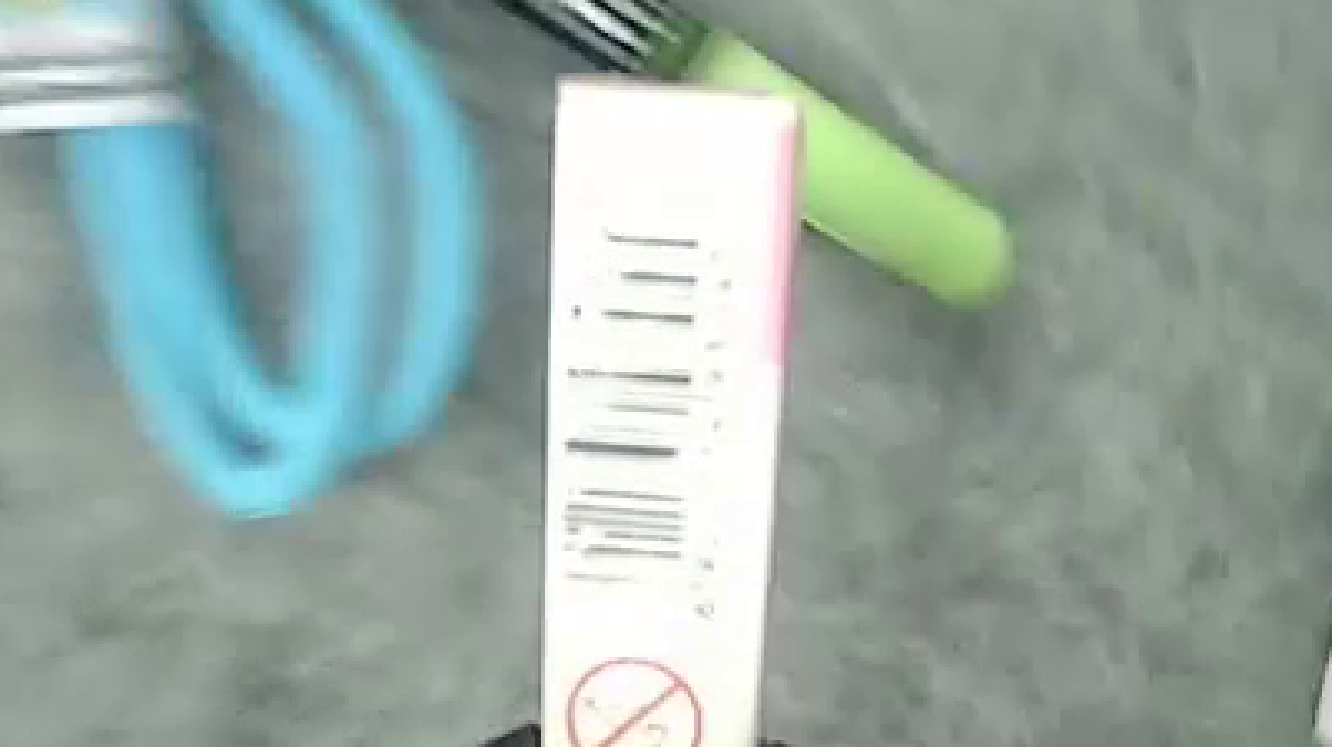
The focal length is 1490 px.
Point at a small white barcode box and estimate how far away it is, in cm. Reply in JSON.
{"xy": [672, 177], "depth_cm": 10.8}
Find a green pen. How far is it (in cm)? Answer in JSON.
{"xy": [871, 194], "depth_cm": 17.6}
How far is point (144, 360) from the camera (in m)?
0.178
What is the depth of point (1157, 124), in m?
0.192
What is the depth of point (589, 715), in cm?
11.9
